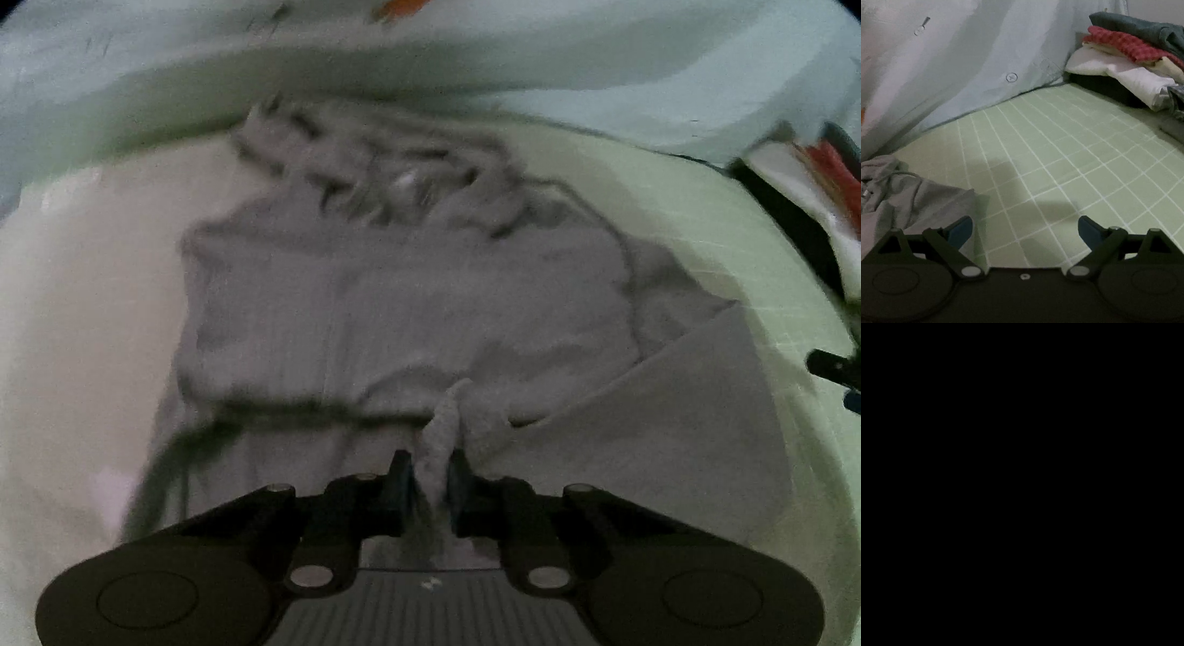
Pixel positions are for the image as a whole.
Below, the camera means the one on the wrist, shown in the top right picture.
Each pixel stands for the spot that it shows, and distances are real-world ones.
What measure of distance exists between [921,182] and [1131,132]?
0.386 meters

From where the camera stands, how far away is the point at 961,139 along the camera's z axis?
39.8cm

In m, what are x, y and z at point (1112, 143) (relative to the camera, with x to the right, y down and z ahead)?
(0.150, -0.032, 0.284)

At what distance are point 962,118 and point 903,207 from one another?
305 millimetres

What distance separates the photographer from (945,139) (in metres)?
0.413

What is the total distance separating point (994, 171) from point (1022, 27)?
0.388 meters

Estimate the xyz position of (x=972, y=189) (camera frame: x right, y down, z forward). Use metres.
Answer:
(-0.075, 0.041, 0.268)

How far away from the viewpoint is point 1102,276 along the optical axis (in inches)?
1.83

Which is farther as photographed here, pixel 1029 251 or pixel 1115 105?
pixel 1115 105

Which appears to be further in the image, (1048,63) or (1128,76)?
(1048,63)

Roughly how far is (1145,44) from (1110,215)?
33.1cm

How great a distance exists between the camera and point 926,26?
30.4 centimetres

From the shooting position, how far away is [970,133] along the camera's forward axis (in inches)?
16.03

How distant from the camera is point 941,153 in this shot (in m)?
0.373

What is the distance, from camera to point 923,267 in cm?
5.0

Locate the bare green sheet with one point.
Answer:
[1073,149]

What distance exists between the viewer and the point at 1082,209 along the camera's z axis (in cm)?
20.4

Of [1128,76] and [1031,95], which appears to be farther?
[1031,95]
